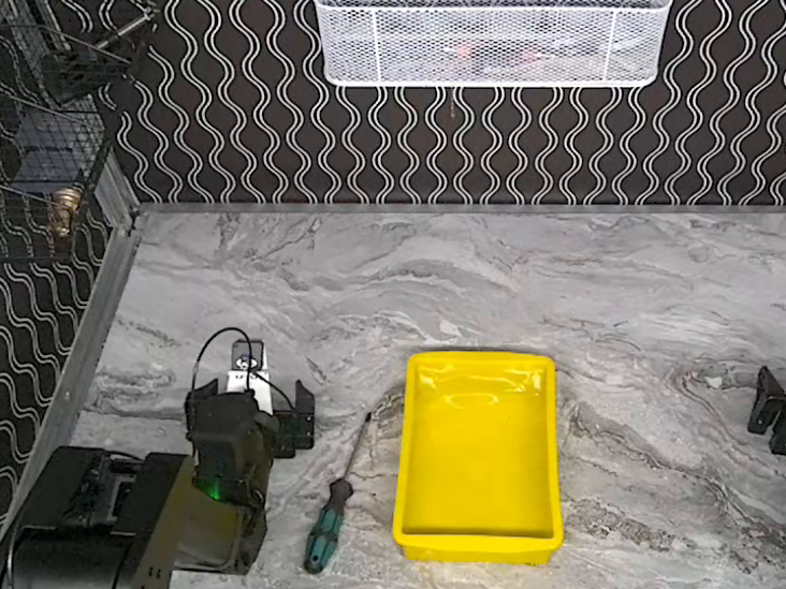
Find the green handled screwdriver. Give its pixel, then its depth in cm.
(325, 533), 88.4 cm
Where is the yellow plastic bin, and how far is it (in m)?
(480, 433), 0.990 m
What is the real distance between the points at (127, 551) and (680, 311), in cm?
81.1
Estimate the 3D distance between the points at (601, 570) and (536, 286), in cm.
40.7
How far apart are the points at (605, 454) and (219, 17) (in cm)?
73.7
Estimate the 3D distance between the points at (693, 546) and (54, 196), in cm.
78.5
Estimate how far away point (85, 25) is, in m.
1.029
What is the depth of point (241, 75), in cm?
109.9
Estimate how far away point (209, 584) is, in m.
0.881
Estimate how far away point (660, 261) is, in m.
1.174
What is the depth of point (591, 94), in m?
1.126
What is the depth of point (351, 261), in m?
1.171
